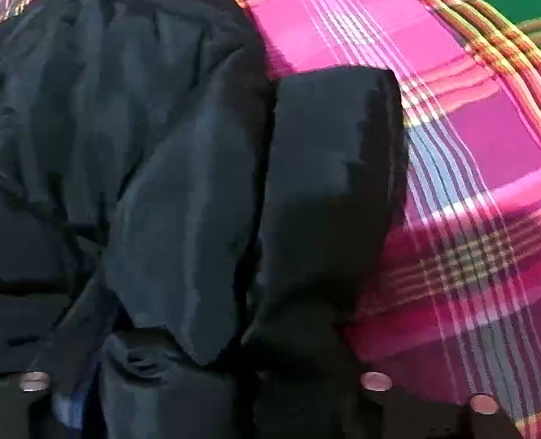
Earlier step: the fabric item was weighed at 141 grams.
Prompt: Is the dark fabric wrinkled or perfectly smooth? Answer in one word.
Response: Wrinkled

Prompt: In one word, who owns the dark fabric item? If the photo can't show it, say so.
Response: Unknown

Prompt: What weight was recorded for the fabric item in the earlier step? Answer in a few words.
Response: 141 grams

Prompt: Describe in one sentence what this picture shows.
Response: A dark piece of fabric, possibly a garment, lies on a bright pink plaid cloth, with parts of a gripper at the bottom edge.

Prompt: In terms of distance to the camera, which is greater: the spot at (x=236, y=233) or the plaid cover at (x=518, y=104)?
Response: the plaid cover at (x=518, y=104)

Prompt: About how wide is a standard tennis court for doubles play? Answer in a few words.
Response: About 11 metres (36 feet)

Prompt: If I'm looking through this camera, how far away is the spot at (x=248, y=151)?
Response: 99 mm

